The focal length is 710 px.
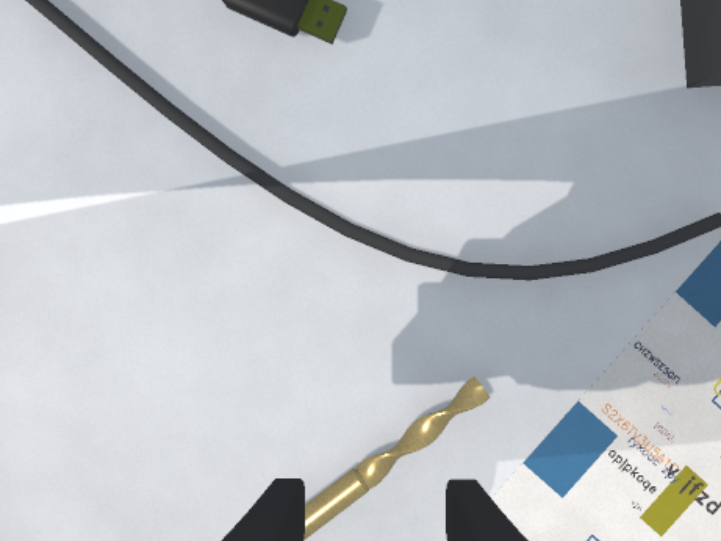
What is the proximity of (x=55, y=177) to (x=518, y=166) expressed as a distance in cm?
15.1

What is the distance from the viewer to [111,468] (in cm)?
23.5

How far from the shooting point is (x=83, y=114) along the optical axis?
231 millimetres

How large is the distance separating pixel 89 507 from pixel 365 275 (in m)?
0.118

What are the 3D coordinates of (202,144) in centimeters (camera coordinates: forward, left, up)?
(22.8, 5.1, 4.0)

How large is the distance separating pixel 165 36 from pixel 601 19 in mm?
143

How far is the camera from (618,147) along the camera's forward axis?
0.230 metres

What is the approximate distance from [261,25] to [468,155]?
0.079 m

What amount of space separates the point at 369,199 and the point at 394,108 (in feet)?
0.101

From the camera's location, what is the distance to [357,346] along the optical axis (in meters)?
0.233

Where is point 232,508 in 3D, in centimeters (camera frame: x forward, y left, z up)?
(23.6, 4.2, -7.9)

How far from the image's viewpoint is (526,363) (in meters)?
0.233

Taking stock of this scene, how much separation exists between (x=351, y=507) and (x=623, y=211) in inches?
5.22

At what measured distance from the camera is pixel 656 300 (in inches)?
9.13

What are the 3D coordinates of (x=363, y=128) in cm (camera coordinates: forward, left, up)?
(23.1, -0.1, 4.6)

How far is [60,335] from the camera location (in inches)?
9.21

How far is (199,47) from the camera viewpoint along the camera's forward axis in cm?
23.0

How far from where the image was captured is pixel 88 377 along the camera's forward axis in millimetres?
234
